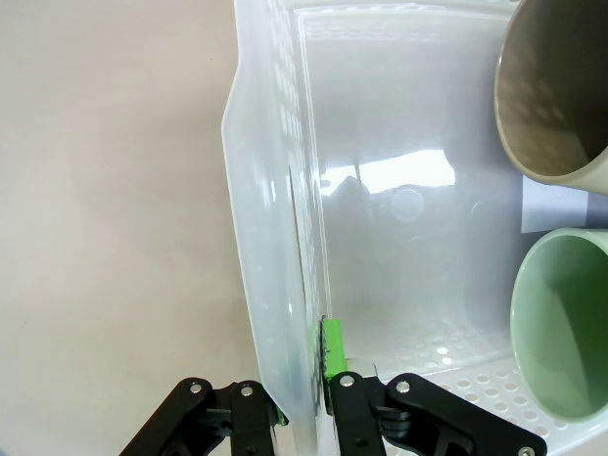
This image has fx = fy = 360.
Which sits in front relative to the camera, point [18, 82] or point [107, 400]?
point [18, 82]
what depth is point [70, 287] at
18.6 centimeters
Between point [70, 287] and point [107, 400], what's the distance?
9.2 centimeters
Work out how far point [120, 392] is from the camera's viewpoint.
20.5 centimeters
Using depth, how far is point [18, 82] from point [210, 209]?
15.6 centimeters
What distance is point [130, 345] from the camera at?
19.3 centimeters
